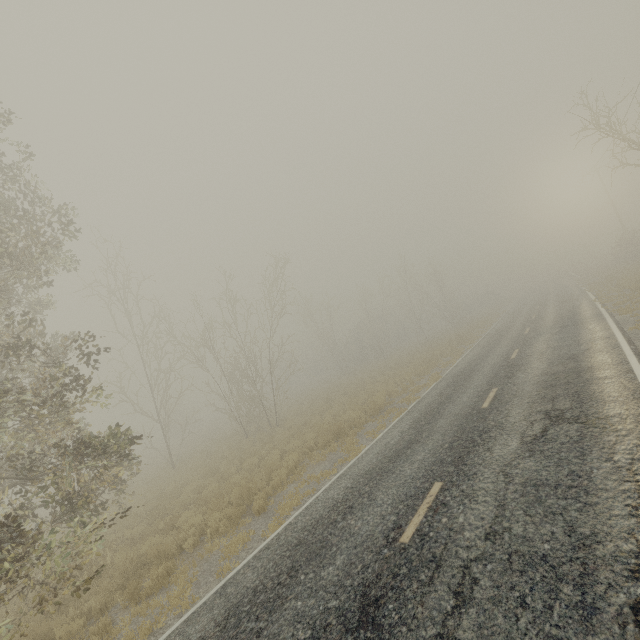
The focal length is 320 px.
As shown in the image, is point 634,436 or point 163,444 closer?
point 634,436

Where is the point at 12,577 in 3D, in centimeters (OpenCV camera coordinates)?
(-568, 475, 591)

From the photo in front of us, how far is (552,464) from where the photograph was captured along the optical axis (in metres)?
5.73

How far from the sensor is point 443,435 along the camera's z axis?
889 centimetres

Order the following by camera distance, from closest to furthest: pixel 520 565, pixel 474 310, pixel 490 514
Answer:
pixel 520 565
pixel 490 514
pixel 474 310

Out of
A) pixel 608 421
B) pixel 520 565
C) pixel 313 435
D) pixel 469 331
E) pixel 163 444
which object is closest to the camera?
pixel 520 565

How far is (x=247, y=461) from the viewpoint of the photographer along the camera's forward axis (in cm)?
1443

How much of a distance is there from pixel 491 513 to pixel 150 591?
7730 millimetres

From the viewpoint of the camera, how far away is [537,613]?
337 centimetres

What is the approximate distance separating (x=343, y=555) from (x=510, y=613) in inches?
110

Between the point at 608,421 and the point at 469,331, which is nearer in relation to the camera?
the point at 608,421

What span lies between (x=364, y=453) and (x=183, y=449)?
27753 millimetres

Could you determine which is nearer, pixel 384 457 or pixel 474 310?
pixel 384 457

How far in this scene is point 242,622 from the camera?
16.3ft

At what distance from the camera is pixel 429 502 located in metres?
6.02

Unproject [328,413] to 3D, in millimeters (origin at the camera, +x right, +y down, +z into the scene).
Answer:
(491, 5405, 18500)

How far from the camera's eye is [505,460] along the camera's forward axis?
6.41 metres

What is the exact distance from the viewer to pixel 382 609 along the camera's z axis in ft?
13.5

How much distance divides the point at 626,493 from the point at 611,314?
50.3ft

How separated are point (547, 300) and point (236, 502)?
33.0 meters

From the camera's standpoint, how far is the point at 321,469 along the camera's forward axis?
11023 millimetres

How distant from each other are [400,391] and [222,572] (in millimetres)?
13159

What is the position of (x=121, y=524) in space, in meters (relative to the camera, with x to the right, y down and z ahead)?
(-7.91, 8.15, 12.76)
